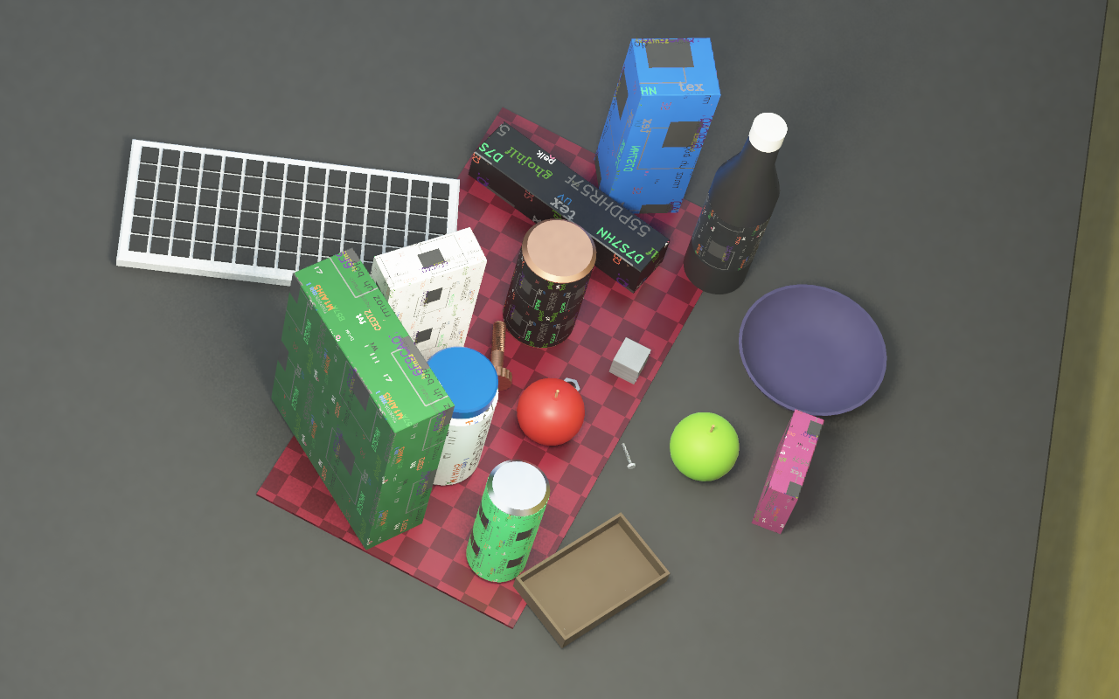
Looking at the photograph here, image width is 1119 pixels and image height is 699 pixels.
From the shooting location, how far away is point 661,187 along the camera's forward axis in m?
2.840

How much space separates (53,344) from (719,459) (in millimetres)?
592

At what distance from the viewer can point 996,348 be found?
9.415 ft

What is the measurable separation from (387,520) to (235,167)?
0.391 meters

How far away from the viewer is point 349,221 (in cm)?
280.0

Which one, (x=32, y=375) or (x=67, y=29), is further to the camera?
(x=67, y=29)

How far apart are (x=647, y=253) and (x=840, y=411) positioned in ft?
0.745

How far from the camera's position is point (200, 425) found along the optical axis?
2.693 metres

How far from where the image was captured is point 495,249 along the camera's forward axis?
283.0 centimetres

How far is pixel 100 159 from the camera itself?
9.230 ft

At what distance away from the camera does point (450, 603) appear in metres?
2.646

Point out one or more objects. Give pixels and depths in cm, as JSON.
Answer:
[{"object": "box", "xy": [360, 397], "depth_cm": 251.1}]

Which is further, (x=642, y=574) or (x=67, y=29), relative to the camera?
(x=67, y=29)

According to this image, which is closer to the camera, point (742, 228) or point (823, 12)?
point (742, 228)

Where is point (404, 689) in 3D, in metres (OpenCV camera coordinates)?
(-0.130, 0.286, 2.599)

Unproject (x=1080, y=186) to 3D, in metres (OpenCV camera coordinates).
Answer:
(0.502, -0.157, 2.979)

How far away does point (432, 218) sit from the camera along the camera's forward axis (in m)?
2.816

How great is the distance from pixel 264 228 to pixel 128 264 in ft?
0.413
